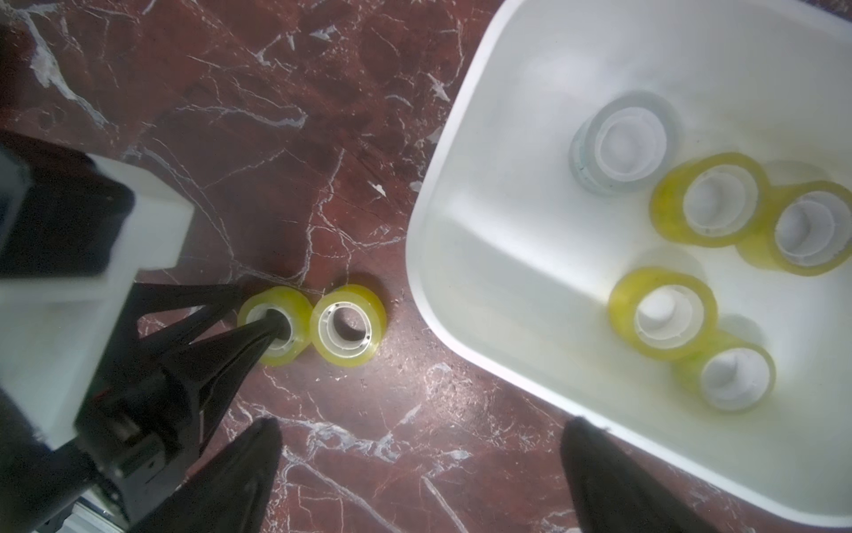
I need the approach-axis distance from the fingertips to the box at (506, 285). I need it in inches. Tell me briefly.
4.0 in forward.

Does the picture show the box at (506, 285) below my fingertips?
No.

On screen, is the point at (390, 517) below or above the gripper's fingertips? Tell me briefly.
In the image, the point at (390, 517) is below the gripper's fingertips.

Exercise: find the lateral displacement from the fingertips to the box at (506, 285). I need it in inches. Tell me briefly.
Something like 2.1 in to the right.

